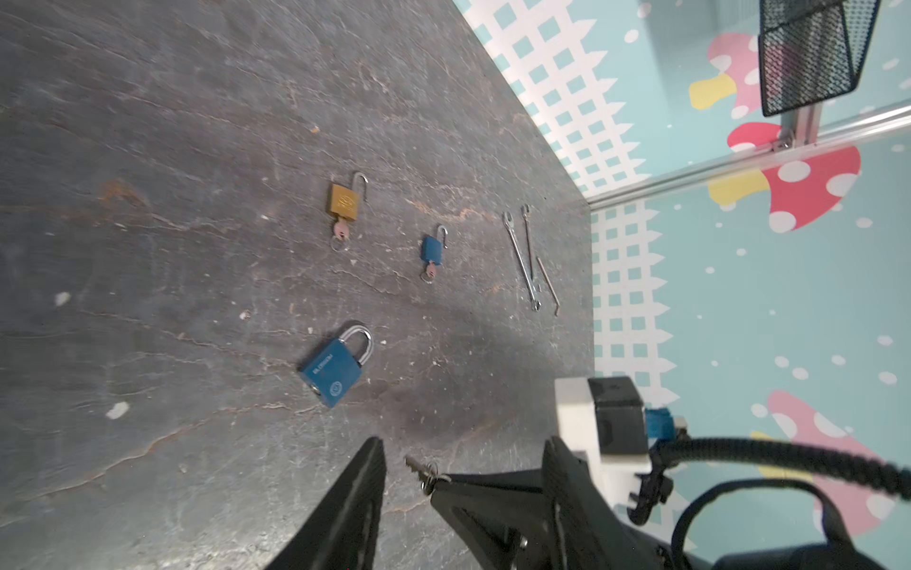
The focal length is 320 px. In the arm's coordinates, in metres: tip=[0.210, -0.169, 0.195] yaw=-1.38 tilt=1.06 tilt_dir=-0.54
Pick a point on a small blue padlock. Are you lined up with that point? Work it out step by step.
Small blue padlock: at (432, 252)
Spot straight below the gripper: (238, 405)
Error right in the image ≈ 0.168 m
Error up in the image ≈ 0.137 m
Image right, in the arm's axes = (cos(yaw), sin(yaw)) = (cos(-1.38), sin(-1.38)) = (0.190, -0.982)
Image up, in the arm's axes = (-sin(yaw), cos(yaw)) = (0.982, 0.190)
Move = error right × image right + error up × image up = 0.168 × (0.190, -0.982) + 0.137 × (0.982, 0.190) = (0.166, -0.139) m
Target = tip + move = (0.210, -0.169) + (0.166, -0.139) = (0.376, -0.308) m
Length of the move = √(0.166² + (-0.139)²) = 0.217 m
Lined up (within 0.02 m)? 0.217 ≥ 0.02, so no
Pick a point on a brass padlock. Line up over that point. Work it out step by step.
Brass padlock: at (342, 200)
Spot straight below the gripper: (238, 405)
Error right in the image ≈ 0.054 m
Error up in the image ≈ 0.154 m
Image right, in the arm's axes = (cos(yaw), sin(yaw)) = (cos(-1.38), sin(-1.38)) = (0.190, -0.982)
Image up, in the arm's axes = (-sin(yaw), cos(yaw)) = (0.982, 0.190)
Move = error right × image right + error up × image up = 0.054 × (0.190, -0.982) + 0.154 × (0.982, 0.190) = (0.161, -0.024) m
Target = tip + move = (0.210, -0.169) + (0.161, -0.024) = (0.371, -0.193) m
Length of the move = √(0.161² + (-0.024)²) = 0.163 m
Already lined up (within 0.02 m)? 0.163 ≥ 0.02, so no
